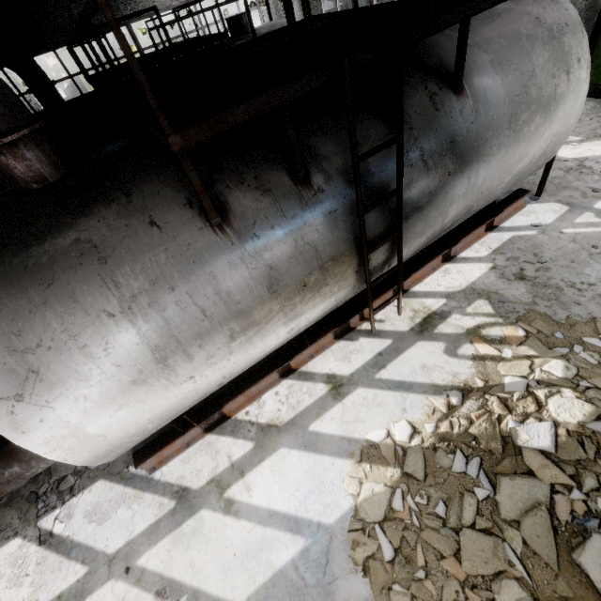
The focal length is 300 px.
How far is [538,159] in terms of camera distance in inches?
205

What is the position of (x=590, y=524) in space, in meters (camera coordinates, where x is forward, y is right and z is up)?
(2.71, 2.61, -2.02)

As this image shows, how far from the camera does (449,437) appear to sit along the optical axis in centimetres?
381

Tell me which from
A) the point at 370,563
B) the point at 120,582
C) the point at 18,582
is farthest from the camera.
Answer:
the point at 18,582

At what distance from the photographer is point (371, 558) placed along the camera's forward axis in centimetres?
337

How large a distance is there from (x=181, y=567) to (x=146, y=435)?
5.49ft

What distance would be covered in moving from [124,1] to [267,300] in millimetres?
21816

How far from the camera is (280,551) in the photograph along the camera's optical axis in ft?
11.9

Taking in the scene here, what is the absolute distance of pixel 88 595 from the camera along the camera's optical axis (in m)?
3.78

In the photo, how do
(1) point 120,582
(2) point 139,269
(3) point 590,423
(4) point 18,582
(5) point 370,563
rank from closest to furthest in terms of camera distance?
1. (2) point 139,269
2. (3) point 590,423
3. (5) point 370,563
4. (1) point 120,582
5. (4) point 18,582

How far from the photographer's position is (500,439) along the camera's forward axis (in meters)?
3.41

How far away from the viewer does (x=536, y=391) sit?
3.65 meters

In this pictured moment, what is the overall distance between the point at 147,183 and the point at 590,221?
779 centimetres

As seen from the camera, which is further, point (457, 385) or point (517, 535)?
point (457, 385)

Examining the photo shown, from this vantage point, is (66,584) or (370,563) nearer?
(370,563)

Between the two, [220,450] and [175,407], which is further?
[220,450]

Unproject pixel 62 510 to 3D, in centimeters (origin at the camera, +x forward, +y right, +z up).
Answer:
(457, -362, -319)

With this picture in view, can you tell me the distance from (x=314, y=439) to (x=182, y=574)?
224 centimetres

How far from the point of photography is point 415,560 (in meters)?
3.26

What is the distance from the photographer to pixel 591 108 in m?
8.71

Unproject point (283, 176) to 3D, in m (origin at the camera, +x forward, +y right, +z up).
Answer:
(3.27, -0.19, 1.35)

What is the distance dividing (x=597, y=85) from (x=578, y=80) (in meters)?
6.84

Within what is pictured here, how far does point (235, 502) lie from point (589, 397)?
4477 mm
